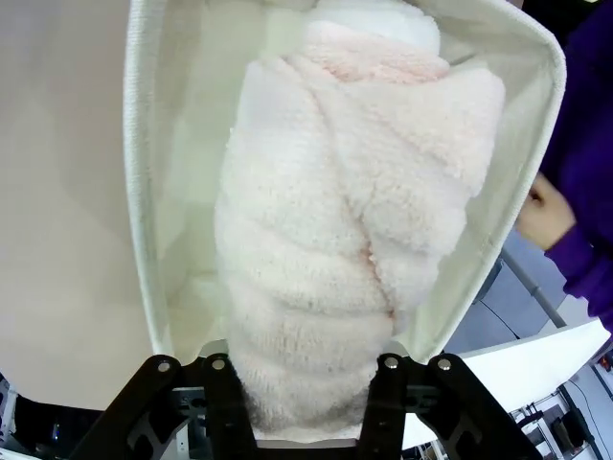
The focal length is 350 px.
> What is the distance between the camera and the spot at x=499, y=323? A rough figure will do.
Roughly 179 cm
> Has the peach towel located at x=355, y=239 got more than 20 cm of space between it and the camera? Reply YES or NO.
NO
> For this image, determine the depth of the spot at x=183, y=205. A rough figure will do.
Roughly 28 cm
> Let me check the distance from the spot at x=116, y=181 to the peach towel located at x=355, y=239. A rough figure will do.
Roughly 23 cm
> Next: the spot at x=116, y=181 or the spot at x=146, y=150, which is closer to the camera?
The spot at x=146, y=150
> Estimate, in the real 3D scene, the distance from the spot at x=261, y=214 to the spot at x=146, y=150. A rough figure will do.
Roughly 7 cm
